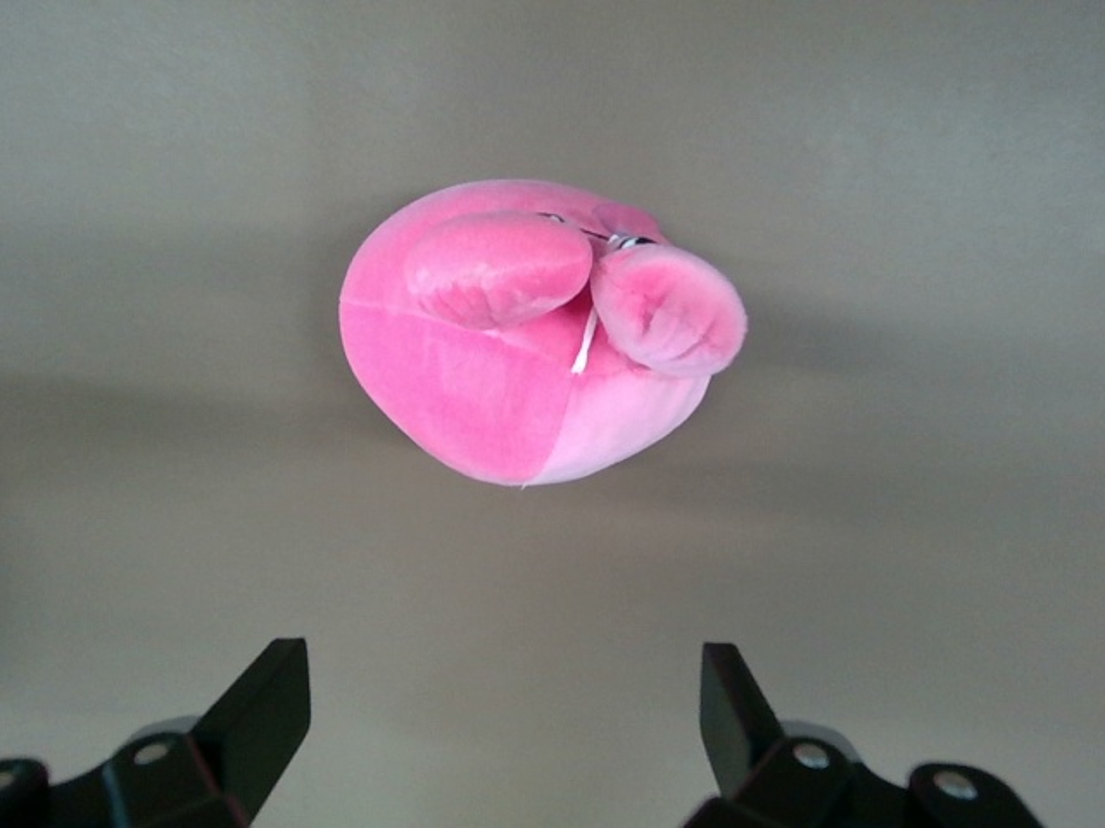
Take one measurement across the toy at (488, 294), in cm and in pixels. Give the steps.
Actual size ≈ 15.7 cm
Edge pixels: (391, 218), (665, 434)
Size in the image = √((665 - 391)² + (434 - 218)²) = 349 px
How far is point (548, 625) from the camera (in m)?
0.477
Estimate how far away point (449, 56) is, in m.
0.352
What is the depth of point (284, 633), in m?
0.472
